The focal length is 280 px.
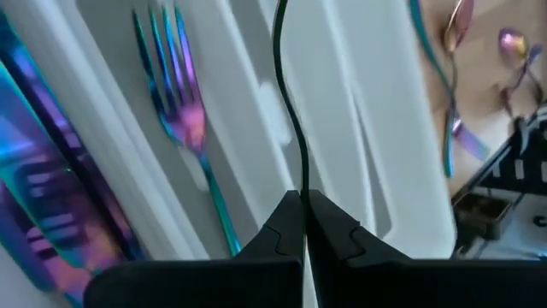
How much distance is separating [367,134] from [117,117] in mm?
181

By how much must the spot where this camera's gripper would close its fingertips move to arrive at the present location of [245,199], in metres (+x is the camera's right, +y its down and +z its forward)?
(-0.029, 0.008, 0.065)

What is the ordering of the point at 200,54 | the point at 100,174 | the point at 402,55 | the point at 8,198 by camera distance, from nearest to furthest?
the point at 8,198 → the point at 100,174 → the point at 200,54 → the point at 402,55

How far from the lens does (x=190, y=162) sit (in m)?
0.154

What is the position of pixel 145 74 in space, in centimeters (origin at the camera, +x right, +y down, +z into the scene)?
(-6.6, -4.2, 13.9)

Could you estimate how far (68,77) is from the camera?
0.122 metres

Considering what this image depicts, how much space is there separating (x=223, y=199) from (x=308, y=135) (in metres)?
0.076

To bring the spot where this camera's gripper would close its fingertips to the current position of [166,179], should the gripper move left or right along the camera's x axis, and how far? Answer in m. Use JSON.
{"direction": "left", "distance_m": 0.069}

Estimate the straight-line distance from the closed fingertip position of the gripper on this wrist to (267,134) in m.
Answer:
0.079

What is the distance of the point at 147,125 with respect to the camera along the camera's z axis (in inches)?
5.56

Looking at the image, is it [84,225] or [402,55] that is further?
[402,55]

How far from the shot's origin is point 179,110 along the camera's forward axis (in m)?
0.149

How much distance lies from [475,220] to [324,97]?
213 millimetres

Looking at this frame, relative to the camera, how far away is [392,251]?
0.205 ft

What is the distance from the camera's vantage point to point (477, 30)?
1.088ft

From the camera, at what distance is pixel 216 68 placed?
159mm

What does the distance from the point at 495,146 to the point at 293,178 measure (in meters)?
0.353

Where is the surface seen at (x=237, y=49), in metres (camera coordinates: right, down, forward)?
(-0.023, -0.064, 0.165)

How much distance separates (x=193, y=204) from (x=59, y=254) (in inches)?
2.46

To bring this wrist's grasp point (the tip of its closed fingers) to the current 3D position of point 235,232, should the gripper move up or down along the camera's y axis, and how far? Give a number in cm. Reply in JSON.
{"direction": "down", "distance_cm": 2.8}

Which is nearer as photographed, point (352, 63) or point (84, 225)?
point (84, 225)

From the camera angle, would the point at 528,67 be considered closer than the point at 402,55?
No

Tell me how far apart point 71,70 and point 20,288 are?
0.302ft

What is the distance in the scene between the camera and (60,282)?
0.115 m

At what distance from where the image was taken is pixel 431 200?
0.219 metres

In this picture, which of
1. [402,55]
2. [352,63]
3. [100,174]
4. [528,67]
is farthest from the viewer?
[528,67]

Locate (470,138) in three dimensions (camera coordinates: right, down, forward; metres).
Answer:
(0.241, -0.023, 0.340)
